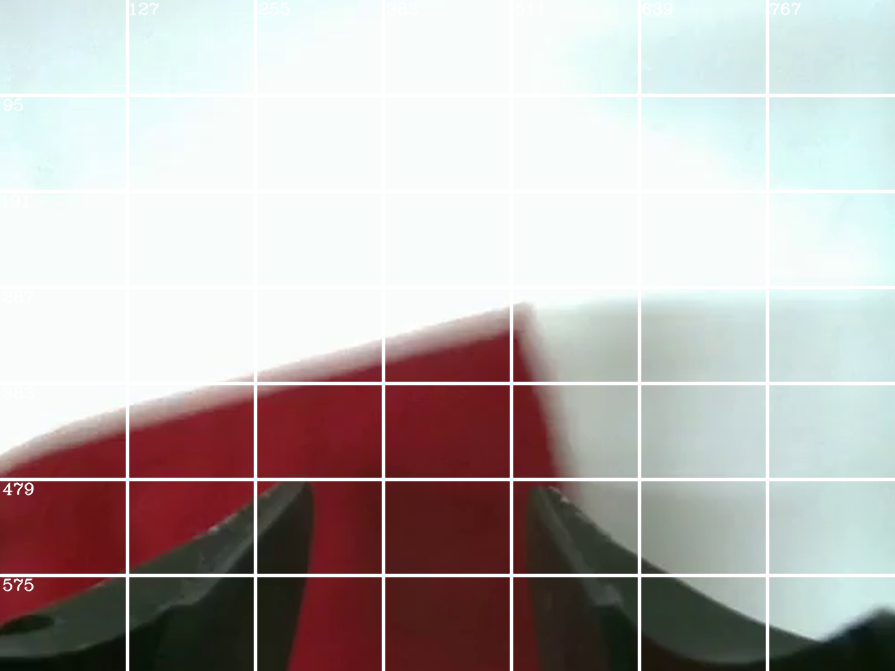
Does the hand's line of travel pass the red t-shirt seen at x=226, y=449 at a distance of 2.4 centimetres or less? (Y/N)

N

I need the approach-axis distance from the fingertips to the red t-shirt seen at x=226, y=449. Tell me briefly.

Around 2.4 centimetres forward.

